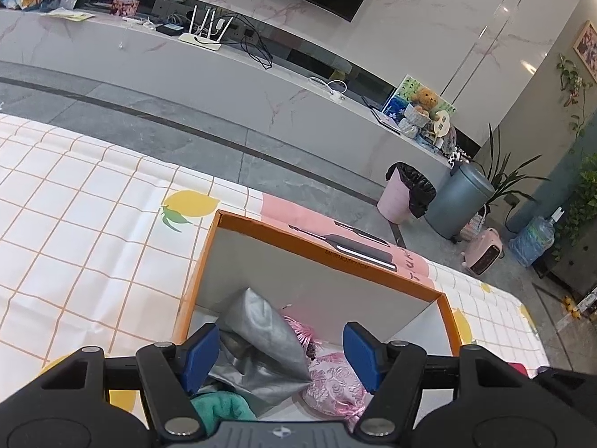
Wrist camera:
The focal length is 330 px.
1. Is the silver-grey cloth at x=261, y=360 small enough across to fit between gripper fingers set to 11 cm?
Yes.
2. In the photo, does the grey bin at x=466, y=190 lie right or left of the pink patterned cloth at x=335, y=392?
right
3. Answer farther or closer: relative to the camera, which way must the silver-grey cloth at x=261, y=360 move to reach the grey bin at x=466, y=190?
farther
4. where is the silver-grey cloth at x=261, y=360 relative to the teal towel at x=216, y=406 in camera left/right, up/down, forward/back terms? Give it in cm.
3 to the right, 2 up, 5 forward
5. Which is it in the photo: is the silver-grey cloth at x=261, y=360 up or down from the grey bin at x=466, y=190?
down
